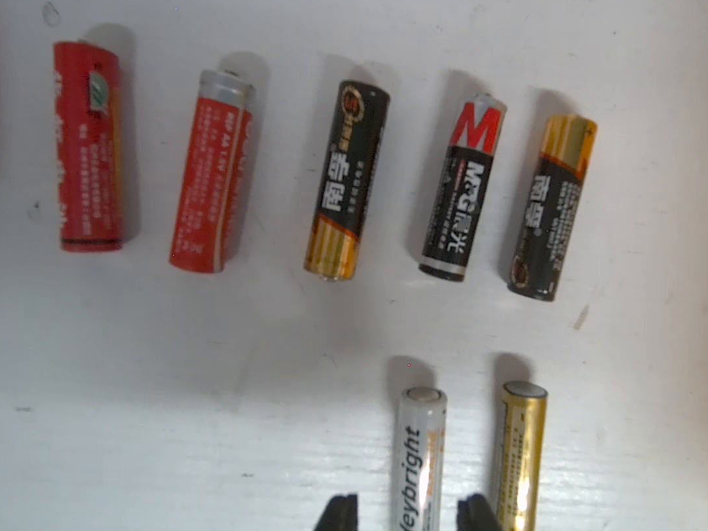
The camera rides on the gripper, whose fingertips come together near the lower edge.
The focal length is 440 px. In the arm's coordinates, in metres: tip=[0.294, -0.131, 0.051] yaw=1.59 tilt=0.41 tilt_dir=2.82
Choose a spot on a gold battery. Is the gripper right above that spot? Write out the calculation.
Gold battery: at (521, 469)
Where the gripper would land: (395, 442)
Gap right in the image ~ 0.036 m
Gap up in the image ~ -0.009 m
Image right, in the arm's axes = (cos(yaw), sin(yaw)) = (cos(1.59), sin(1.59)) = (-0.019, 1.000)
Image up, in the arm's axes = (-sin(yaw), cos(yaw)) = (-1.000, -0.019)
Move = gap right * image right + gap up * image up = 0.036 * (-0.019, 1.000) + (-0.009) * (-1.000, -0.019) = (0.008, 0.036) m
New position = tip + move = (0.294, -0.131) + (0.008, 0.036) = (0.302, -0.095) m
Distance to move = sqrt(0.008**2 + 0.036**2) = 0.037 m
Lined up (within 0.02 m)? 0.037 >= 0.02, so no
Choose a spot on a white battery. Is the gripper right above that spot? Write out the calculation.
White battery: at (419, 480)
Where the gripper would land: (395, 442)
Gap right in the image ~ 0.007 m
Gap up in the image ~ -0.009 m
Image right, in the arm's axes = (cos(yaw), sin(yaw)) = (cos(1.59), sin(1.59)) = (-0.019, 1.000)
Image up, in the arm's axes = (-sin(yaw), cos(yaw)) = (-1.000, -0.019)
Move = gap right * image right + gap up * image up = 0.007 * (-0.019, 1.000) + (-0.009) * (-1.000, -0.019) = (0.009, 0.007) m
New position = tip + move = (0.294, -0.131) + (0.009, 0.007) = (0.303, -0.124) m
Distance to move = sqrt(0.009**2 + 0.007**2) = 0.011 m
Lined up (within 0.02 m)? 0.011 < 0.02, so yes
